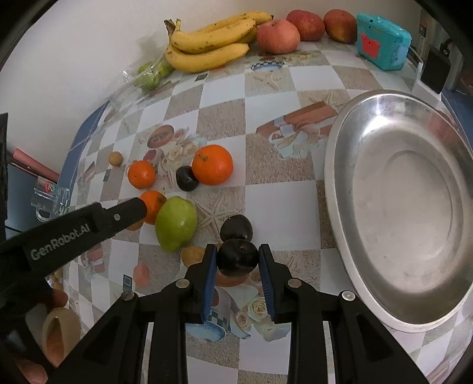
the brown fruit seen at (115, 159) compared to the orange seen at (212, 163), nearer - The orange.
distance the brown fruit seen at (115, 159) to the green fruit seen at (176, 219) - 7.7 inches.
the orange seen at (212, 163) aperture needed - 1.5 inches.
